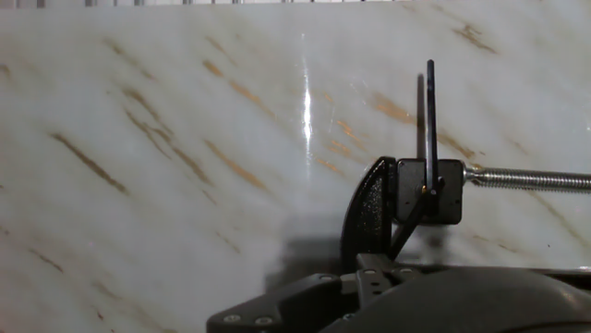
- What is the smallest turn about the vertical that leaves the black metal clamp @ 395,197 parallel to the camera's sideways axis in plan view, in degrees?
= 62
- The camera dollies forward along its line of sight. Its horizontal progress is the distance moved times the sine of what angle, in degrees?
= 1
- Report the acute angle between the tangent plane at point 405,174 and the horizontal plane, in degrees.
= 6
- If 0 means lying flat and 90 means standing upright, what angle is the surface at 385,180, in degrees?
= 32
